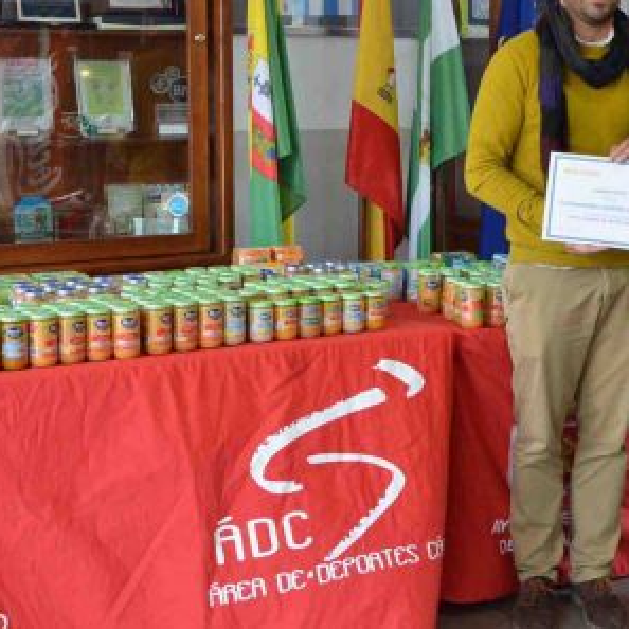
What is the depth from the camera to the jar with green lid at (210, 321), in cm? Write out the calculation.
Opposite edges: (211, 293), (211, 349)
Physical size across the line of sight ≈ 13.0 cm
Size in the image = 349 - 293 = 56 px
Focal length ≈ 1100 px
Depth = focal length × physical size / size in the image = 1100 × 13.0 / 56 = 255.4 cm
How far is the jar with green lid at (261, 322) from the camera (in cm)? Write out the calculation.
Opposite edges: (260, 296), (261, 343)
Physical size across the line of sight ≈ 11.2 cm
Size in the image = √((261 - 260)² + (343 - 296)²) = 47 px
Depth = focal length × physical size / size in the image = 1100 × 11.2 / 47 = 262.1 cm
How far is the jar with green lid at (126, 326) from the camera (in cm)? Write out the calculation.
Opposite edges: (125, 300), (128, 358)
Physical size across the line of sight ≈ 13.0 cm
Size in the image = √((128 - 125)² + (358 - 300)²) = 58 px
Depth = focal length × physical size / size in the image = 1100 × 13.0 / 58 = 246.6 cm
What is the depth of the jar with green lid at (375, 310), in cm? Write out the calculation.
Opposite edges: (376, 284), (378, 329)
Physical size across the line of sight ≈ 11.4 cm
Size in the image = √((378 - 376)² + (329 - 284)²) = 45 px
Depth = focal length × physical size / size in the image = 1100 × 11.4 / 45 = 278.7 cm
